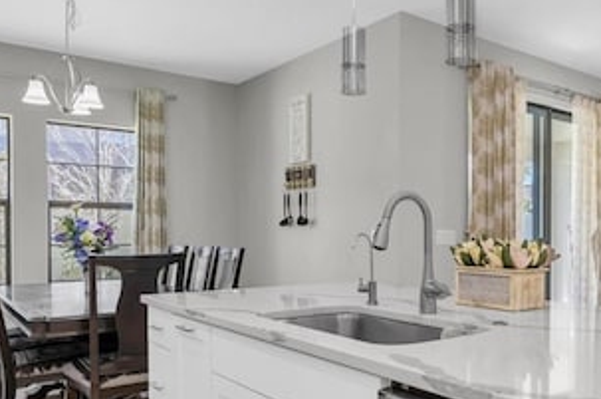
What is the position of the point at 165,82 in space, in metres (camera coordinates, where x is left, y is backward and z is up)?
(1.23, -6.35, 1.10)

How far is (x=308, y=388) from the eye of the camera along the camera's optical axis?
4.73 feet

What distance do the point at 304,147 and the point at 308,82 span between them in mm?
568

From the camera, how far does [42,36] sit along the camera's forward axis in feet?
17.8

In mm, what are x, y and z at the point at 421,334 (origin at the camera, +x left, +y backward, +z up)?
(-373, -1800, -416)

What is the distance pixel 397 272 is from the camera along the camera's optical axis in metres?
4.40

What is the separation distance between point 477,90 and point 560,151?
4.82ft

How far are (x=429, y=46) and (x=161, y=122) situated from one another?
2788 millimetres

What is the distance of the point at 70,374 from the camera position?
329cm

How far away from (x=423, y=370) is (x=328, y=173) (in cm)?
408

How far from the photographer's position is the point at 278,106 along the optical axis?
5.91 metres

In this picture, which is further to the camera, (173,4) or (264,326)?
(173,4)

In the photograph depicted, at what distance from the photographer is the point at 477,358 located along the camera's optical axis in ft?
3.81

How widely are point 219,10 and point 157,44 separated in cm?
105

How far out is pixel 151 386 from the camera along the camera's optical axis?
248 cm

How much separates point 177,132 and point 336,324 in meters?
4.60

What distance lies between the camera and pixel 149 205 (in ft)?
19.9

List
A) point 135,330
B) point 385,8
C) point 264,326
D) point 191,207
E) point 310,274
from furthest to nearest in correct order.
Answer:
point 191,207
point 310,274
point 385,8
point 135,330
point 264,326

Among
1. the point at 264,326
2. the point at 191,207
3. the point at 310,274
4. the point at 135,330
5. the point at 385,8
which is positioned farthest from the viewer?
the point at 191,207

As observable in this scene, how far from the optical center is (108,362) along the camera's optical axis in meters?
3.19

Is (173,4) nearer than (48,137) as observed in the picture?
Yes

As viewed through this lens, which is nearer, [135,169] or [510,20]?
[510,20]

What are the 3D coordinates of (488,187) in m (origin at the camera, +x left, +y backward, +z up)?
(-1.53, -4.74, 0.10)
